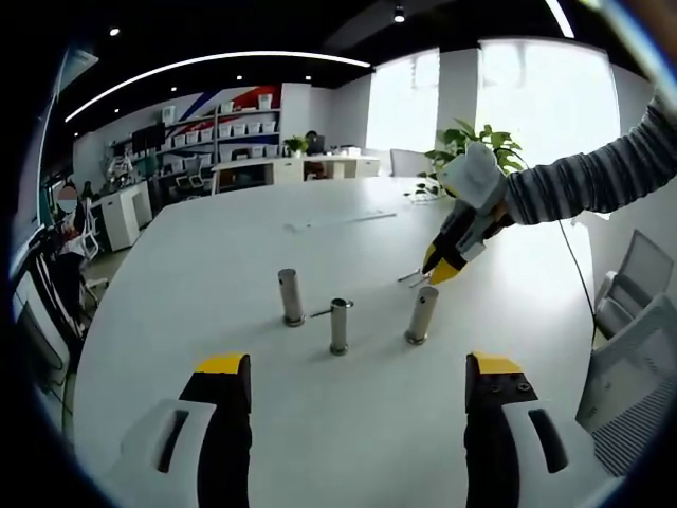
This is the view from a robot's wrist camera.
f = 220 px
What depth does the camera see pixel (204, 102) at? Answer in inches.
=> approx. 134.5 in
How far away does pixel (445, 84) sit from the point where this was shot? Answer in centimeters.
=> approx. 213.3 cm
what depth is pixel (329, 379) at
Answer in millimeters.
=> approx. 185 mm
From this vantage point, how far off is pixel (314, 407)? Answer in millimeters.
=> approx. 157 mm
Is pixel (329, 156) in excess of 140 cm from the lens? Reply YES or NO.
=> YES
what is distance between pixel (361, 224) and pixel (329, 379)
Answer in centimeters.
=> approx. 40.4 cm
